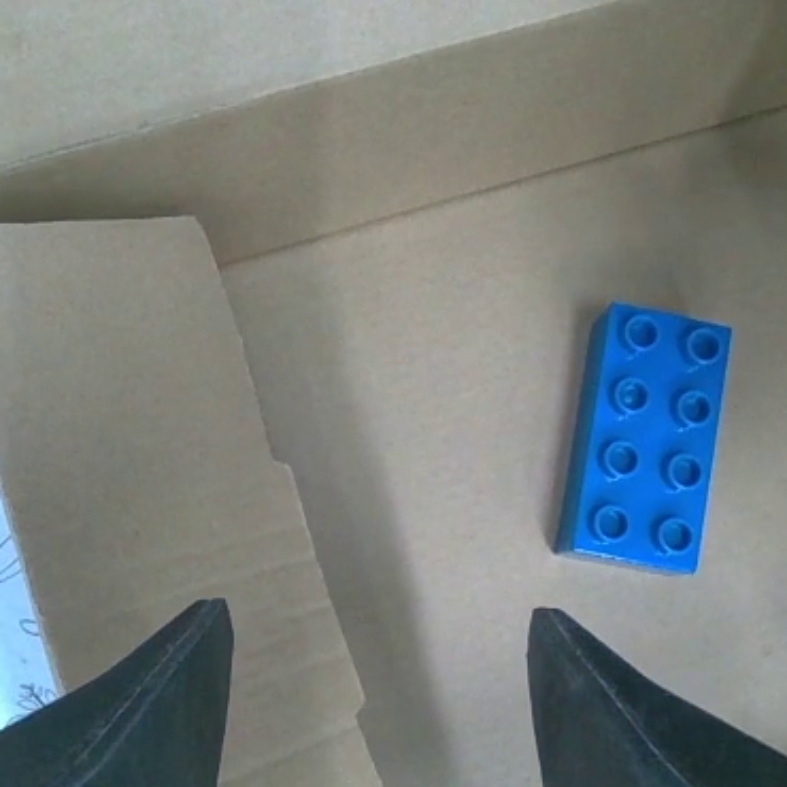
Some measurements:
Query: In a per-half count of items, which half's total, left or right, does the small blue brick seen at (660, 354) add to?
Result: right
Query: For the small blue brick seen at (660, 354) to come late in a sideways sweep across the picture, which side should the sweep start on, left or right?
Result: left
